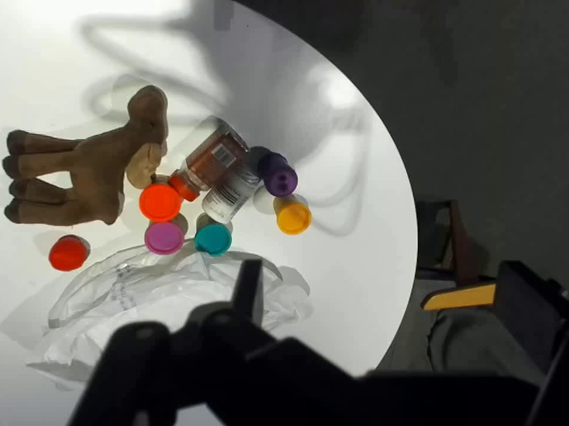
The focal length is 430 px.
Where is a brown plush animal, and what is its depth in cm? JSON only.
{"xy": [101, 178], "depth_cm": 51.6}
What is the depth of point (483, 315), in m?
1.453
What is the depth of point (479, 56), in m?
1.461
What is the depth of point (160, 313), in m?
0.668
